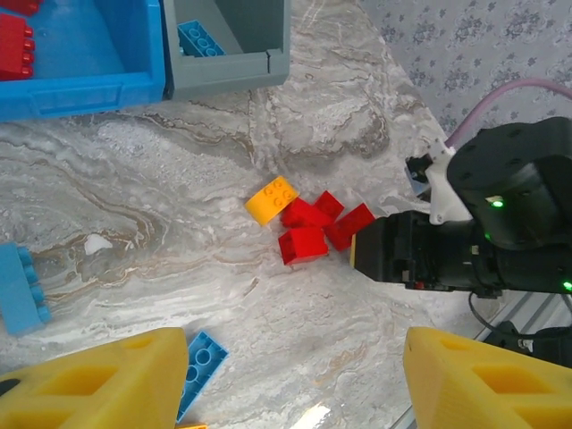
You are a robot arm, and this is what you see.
Input: hey, quick one: if someone slid the blue bin @ [100, 60] over to the blue brick @ [24, 312], would it be getting closer to the camera or farther from it?
Output: closer
Input: Is the blue bin @ [100, 60] found to the left or right of the yellow-orange lego @ [271, 200] in this wrist-cam image?
Output: left
Input: Is the width of the yellow-orange lego @ [271, 200] larger than 6 centimetres?
Output: no
Input: Imagine someone sliding the blue brick @ [24, 312] over to the yellow-orange lego @ [271, 200]. Right or left, in the image?
Output: right
Input: Compared with the blue brick @ [24, 312], is the yellow-orange lego @ [271, 200] closer to the camera or farther from it?
Output: farther
Input: Up or down in the image: which way must the blue brick @ [24, 312] move to reach the blue bin @ [100, 60]?
Output: up
Input: Relative to the photo, should the yellow-orange lego @ [271, 200] be pushed down or up so it arrives at the blue brick @ [24, 312]?
Output: down
